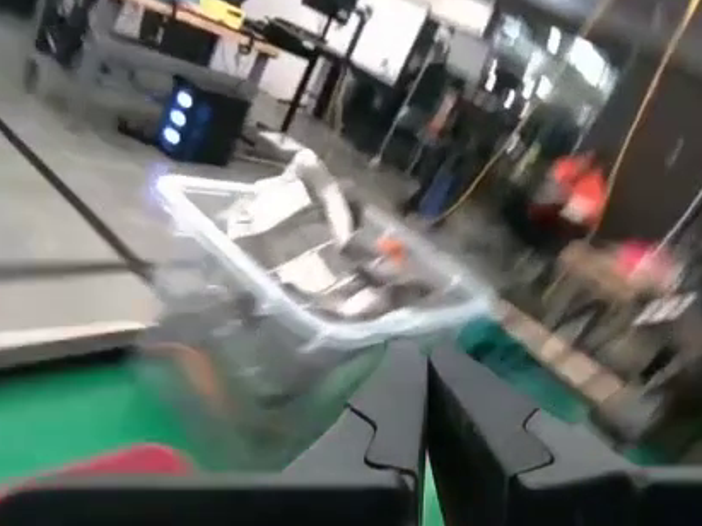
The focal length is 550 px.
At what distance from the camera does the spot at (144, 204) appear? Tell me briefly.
Looks like 2.80 m.
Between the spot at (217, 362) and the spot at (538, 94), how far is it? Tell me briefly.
Looks like 4.39 m.
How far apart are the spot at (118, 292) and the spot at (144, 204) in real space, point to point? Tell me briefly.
The distance is about 0.88 m.
